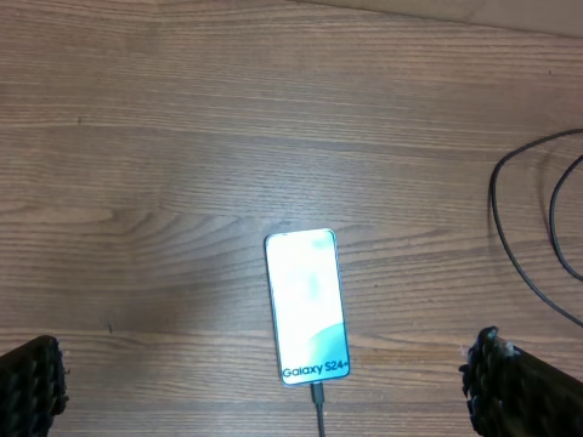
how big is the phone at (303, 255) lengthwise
~0.157 m
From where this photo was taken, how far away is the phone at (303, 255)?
~0.421 m
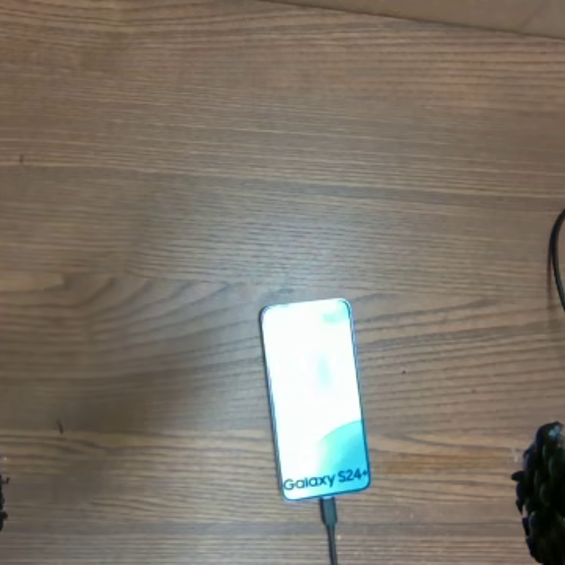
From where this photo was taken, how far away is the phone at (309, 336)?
~0.421 m
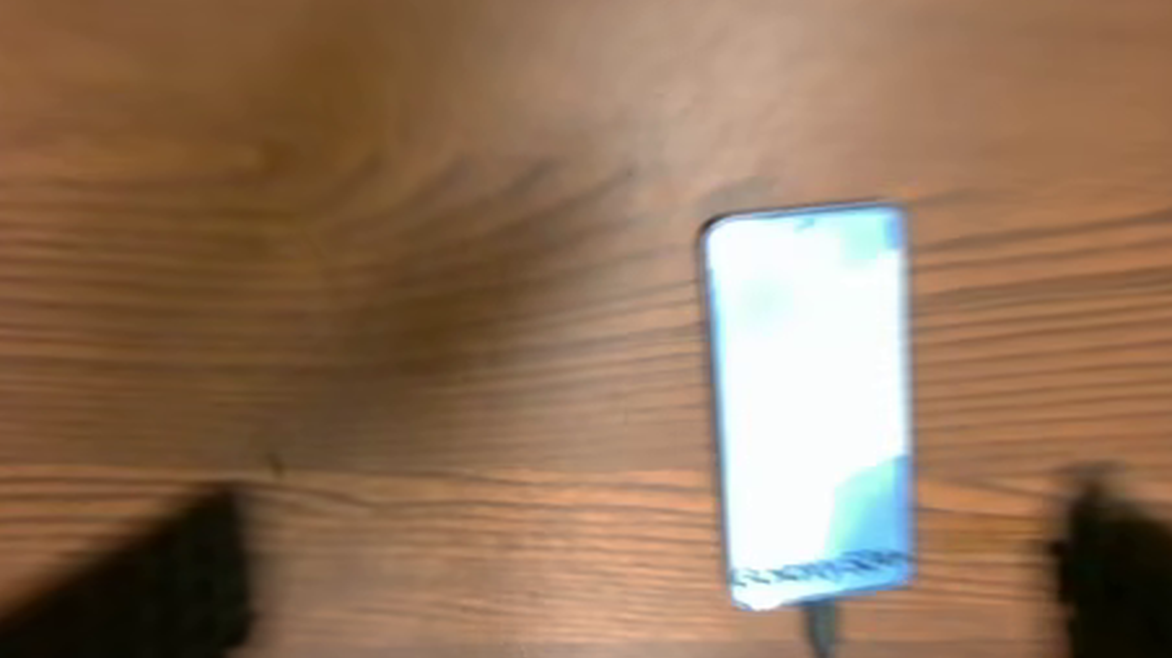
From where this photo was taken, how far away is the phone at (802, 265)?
~0.317 m
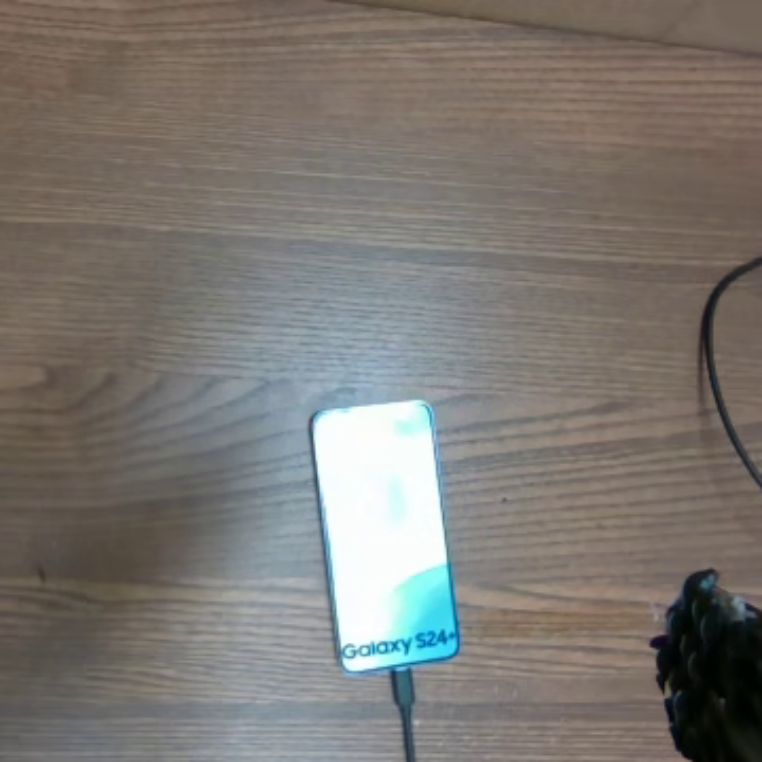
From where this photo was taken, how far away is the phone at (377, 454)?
~0.421 m
